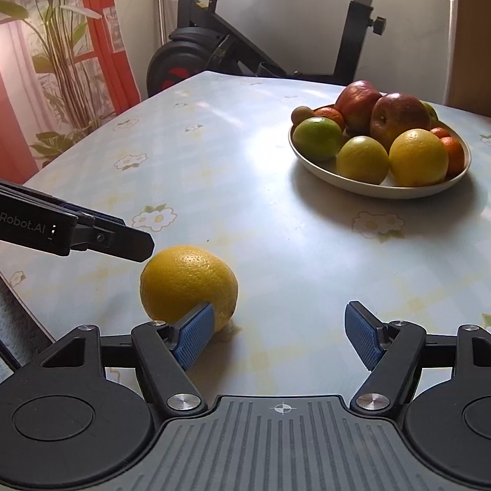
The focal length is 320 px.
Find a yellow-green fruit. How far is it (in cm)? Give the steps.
Location: (362, 159)
Opposite edges: (338, 152), (388, 165)
Span in pixels = √((388 - 338)² + (165 - 152)²) = 52 px
Actual span ≈ 4.5 cm
Depth = focal length × actual span / span in pixels = 320 × 4.5 / 52 = 27.7 cm
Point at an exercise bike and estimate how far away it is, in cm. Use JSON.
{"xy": [202, 43], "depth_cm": 92.1}
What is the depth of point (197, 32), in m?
0.902
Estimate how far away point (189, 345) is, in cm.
10.0
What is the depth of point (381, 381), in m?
0.064
